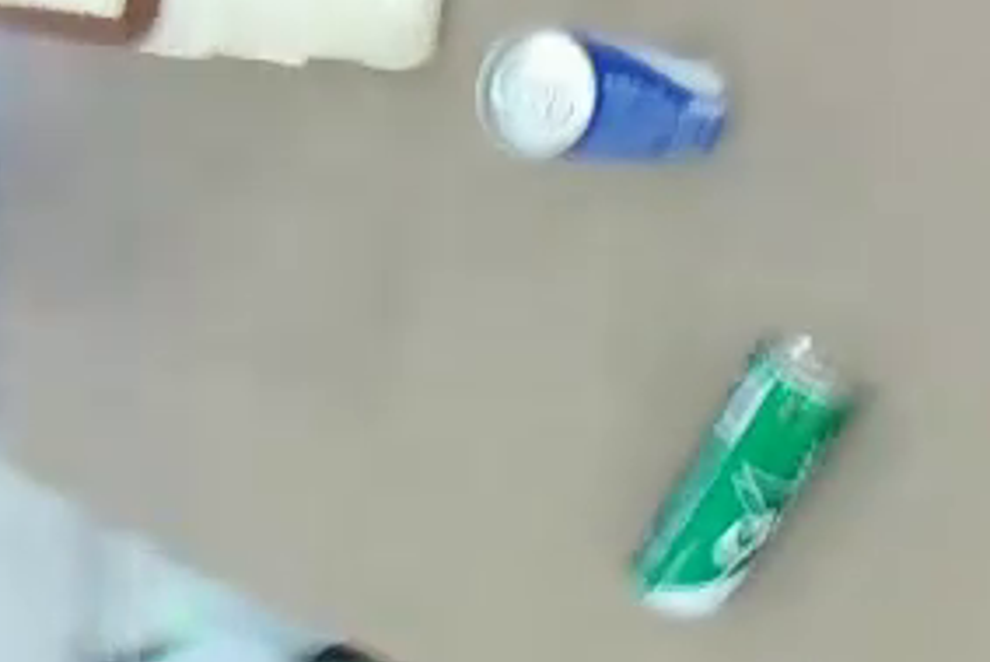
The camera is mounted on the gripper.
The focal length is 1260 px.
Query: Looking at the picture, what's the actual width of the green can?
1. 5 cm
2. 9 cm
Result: 1
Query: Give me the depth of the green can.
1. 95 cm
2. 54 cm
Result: 2
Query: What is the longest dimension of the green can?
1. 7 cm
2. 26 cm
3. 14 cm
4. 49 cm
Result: 3
